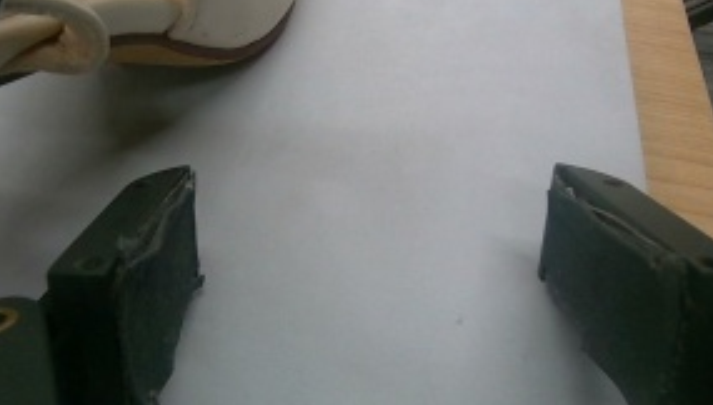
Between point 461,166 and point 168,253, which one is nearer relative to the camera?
point 168,253

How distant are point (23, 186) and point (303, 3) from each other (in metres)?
0.093

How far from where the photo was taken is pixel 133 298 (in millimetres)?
65

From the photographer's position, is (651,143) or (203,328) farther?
(651,143)

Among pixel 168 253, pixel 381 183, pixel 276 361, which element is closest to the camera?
pixel 168 253

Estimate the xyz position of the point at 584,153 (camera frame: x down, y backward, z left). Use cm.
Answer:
(-1.2, -13.2, -5.4)

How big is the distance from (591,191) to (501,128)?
1.99 inches

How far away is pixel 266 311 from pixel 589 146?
8.6cm

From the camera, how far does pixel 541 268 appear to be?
0.109 metres

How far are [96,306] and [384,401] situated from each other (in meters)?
0.055

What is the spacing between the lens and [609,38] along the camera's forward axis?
0.516 ft

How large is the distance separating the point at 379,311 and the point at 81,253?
59mm

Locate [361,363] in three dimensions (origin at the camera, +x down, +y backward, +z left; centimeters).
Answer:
(2.9, -10.2, -0.1)

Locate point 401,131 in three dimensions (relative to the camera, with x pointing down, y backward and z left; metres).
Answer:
(-0.018, -0.133, -0.011)

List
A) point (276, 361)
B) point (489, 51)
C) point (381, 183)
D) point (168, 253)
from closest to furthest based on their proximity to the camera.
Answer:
1. point (168, 253)
2. point (276, 361)
3. point (381, 183)
4. point (489, 51)

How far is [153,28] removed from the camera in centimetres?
9.9

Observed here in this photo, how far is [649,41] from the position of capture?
0.600 ft

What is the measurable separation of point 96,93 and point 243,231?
0.195ft

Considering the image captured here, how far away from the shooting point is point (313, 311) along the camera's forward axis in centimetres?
10.7

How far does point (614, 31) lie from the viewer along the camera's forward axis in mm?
159

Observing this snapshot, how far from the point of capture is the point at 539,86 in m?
0.145

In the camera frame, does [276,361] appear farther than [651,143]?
No

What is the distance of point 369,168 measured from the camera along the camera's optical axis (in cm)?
12.7
